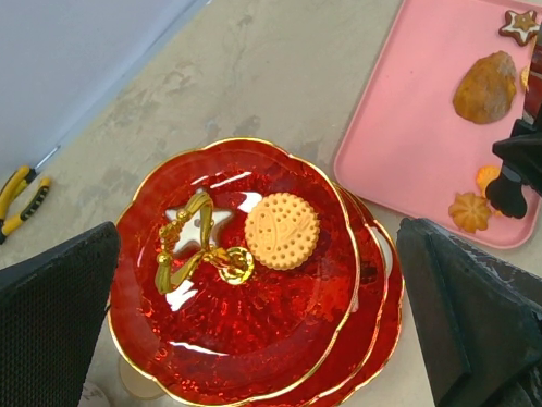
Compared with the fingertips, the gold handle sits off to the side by one inch to the left.
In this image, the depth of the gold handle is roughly eleven inches.
